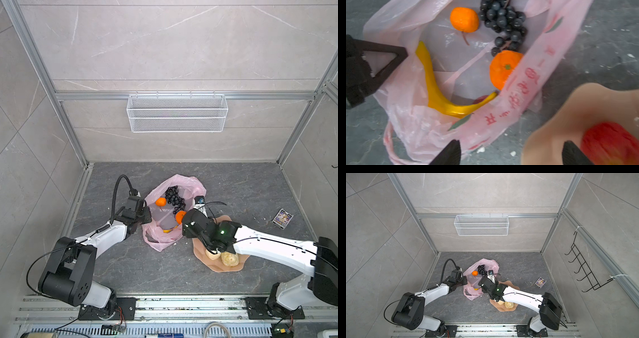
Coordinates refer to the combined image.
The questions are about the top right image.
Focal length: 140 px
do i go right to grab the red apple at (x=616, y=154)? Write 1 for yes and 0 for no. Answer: 1
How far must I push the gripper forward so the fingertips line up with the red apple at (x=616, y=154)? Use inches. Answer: 1.1
